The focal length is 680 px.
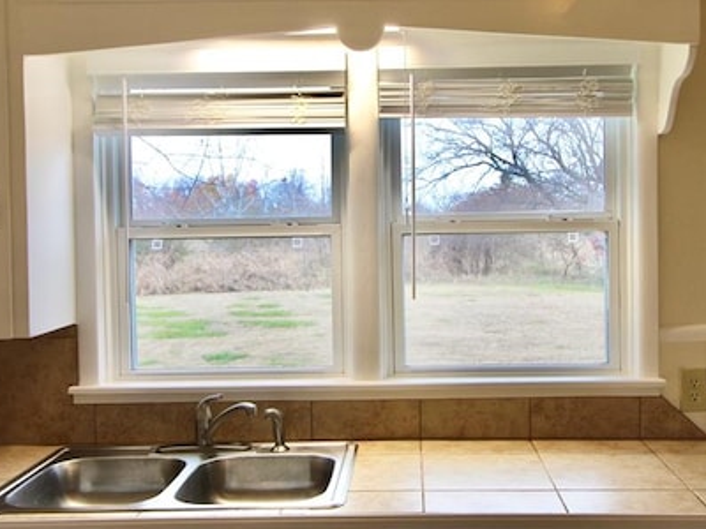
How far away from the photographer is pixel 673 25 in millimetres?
1573

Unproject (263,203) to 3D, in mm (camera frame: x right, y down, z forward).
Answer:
(-263, -182, 2054)

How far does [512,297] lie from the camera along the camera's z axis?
200 cm

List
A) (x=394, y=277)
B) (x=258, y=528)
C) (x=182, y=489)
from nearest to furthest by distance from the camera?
1. (x=258, y=528)
2. (x=182, y=489)
3. (x=394, y=277)

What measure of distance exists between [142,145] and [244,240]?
0.41 meters

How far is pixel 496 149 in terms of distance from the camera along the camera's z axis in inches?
77.8

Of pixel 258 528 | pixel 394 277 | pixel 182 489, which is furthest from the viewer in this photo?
pixel 394 277

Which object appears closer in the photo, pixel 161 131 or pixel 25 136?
pixel 25 136

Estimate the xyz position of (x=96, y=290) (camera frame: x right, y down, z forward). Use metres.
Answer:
(-0.73, 0.07, 2.00)

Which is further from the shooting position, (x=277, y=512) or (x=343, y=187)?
(x=343, y=187)

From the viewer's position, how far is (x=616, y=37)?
1.59 m

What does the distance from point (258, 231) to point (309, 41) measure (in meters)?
0.56

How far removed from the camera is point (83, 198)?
199 centimetres

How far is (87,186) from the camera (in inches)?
78.2

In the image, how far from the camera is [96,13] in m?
1.69

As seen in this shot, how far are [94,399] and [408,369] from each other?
90 centimetres

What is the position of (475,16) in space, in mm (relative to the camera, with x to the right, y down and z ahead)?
(296, -596, 1620)

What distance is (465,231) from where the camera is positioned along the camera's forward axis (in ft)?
6.50

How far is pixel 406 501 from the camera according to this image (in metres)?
1.48

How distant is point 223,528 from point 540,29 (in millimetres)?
1339

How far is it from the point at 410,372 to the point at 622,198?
0.81 m

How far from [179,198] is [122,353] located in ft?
1.61

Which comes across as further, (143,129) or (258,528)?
(143,129)
